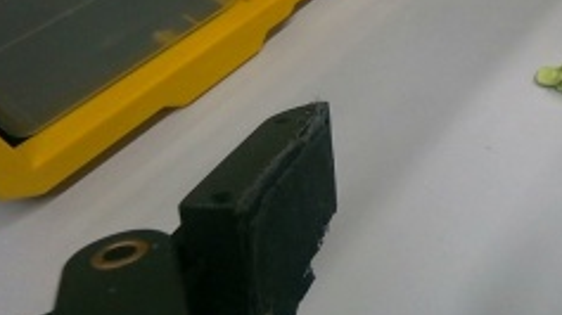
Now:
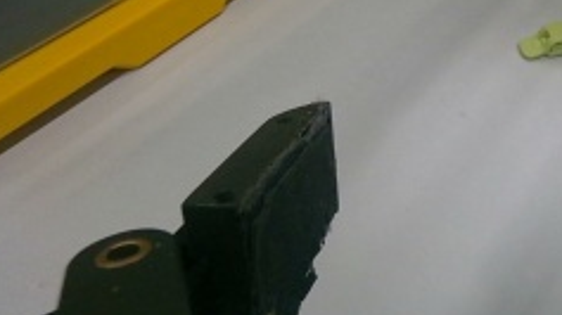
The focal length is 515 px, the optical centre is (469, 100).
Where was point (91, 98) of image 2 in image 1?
[144, 136]
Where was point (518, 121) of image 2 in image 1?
[542, 153]
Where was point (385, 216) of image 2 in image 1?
[422, 246]
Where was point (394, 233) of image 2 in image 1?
[431, 261]
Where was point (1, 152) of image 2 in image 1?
[66, 189]
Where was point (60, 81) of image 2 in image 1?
[118, 122]
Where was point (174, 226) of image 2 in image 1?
hidden
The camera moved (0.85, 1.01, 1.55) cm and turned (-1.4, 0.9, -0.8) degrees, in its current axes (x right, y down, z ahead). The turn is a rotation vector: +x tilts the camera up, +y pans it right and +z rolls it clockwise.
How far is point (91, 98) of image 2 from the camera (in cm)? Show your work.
Same point in image 1: (144, 136)
Lens distortion: small
Without the rotation = (144, 136) rotated by (1.4, -0.9, 0.8) degrees = (133, 119)
Shift in x = 133 - 91 = 42 px
Pixels from centre = 133 - 469 = -336 px
Depth = (focal length · move right - pixels from centre · move ahead) / shift = (515 · 0.85 - (-336) · 1.55) / 42 = (437.75 - (-520.8)) / 42 = 958.55 / 42 = 22.8 cm
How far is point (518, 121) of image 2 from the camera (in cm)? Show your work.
Same point in image 1: (542, 153)
Lens distortion: small
Without the rotation = (542, 153) rotated by (1.4, -0.9, 0.8) degrees = (533, 141)
Shift in y = 141 - 121 = 20 px
Pixels from centre = 141 - 100 = 41 px
Depth = (focal length · move down - pixels from centre · move ahead) / shift = (515 · 1.01 - 41 · 1.55) / 20 = (520.15 - 63.55) / 20 = 456.6 / 20 = 22.8 cm
